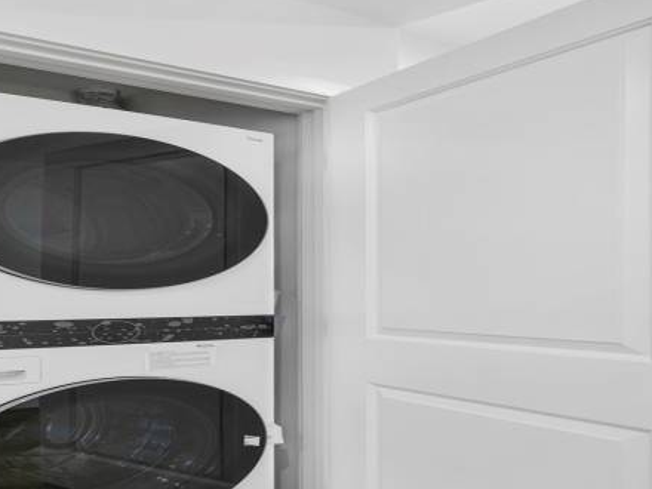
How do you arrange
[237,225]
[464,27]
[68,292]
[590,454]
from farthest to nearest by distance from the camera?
[464,27]
[237,225]
[68,292]
[590,454]

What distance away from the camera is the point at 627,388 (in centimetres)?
173

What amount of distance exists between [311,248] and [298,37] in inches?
29.9

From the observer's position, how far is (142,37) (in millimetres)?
2222

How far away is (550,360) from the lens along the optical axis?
74.6 inches

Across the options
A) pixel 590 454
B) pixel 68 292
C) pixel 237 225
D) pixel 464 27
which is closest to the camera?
pixel 590 454

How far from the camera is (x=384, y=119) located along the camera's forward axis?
2426 millimetres

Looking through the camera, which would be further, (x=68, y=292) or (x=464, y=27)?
(x=464, y=27)

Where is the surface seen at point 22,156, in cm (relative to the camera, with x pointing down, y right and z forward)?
(-26, -87, 202)

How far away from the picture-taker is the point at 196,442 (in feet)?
7.82

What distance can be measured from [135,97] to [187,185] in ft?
3.14

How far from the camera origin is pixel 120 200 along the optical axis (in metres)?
2.24

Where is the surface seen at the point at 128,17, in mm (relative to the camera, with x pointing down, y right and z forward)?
(-692, -605, 2207)

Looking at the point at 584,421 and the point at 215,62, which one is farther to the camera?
the point at 215,62

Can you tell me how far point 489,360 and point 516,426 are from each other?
184 mm

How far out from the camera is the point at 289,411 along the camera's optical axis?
297 cm

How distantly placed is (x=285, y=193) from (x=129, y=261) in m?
0.92

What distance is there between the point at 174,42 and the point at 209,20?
0.56 feet

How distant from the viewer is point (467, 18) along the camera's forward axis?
332cm

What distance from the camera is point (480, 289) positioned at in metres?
2.08

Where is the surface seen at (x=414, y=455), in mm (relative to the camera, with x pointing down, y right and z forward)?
(653, 269, 2252)

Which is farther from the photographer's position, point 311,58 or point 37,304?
point 311,58

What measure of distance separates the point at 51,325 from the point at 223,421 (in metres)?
0.71
